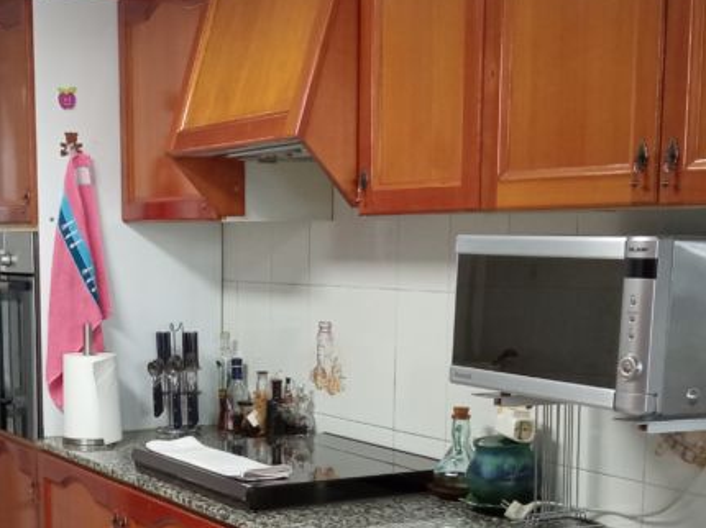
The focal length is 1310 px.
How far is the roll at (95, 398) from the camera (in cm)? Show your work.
Endpoints: (88, 353), (93, 444)
Real size ≈ 24.5 cm
Size in the image = √((93 − 88)² + (444 − 353)²) = 91 px
Distance = focal length × real size ÷ size in the image = 1310 × 24.5 ÷ 91 = 352.7 cm
